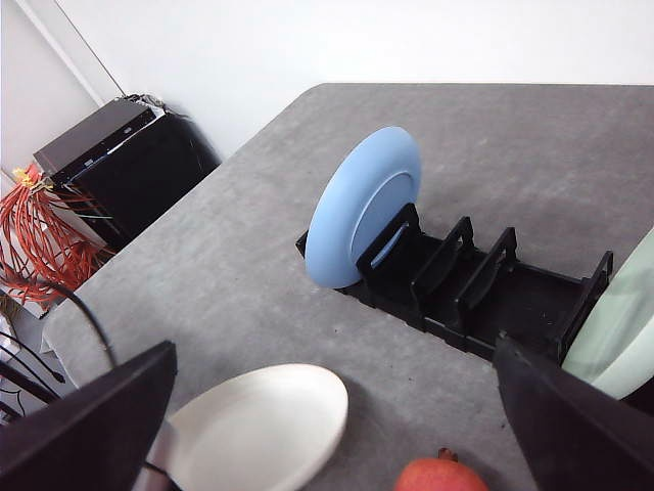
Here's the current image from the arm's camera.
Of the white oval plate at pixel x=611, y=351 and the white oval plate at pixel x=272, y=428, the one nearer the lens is the white oval plate at pixel x=611, y=351.
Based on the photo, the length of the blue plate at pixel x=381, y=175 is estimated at 7.2 in.
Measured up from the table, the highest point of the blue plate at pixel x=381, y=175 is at 7.3 in.
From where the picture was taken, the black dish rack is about 20.4 in away.
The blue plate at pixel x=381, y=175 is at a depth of 18.4 in.
